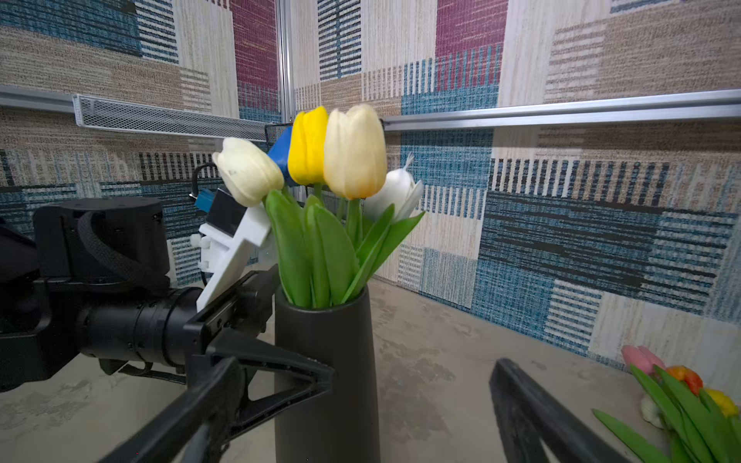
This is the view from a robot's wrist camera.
> Suppose the image is rotated 180 degrees. Which of the black vase or the yellow tulip located at (310, 124) would end up nearer the top edge?
The black vase
> Suppose the image is rotated 180 degrees. Which of the cream-white tulip located at (400, 191) or the black vase would end up nearer the bottom edge?
The cream-white tulip
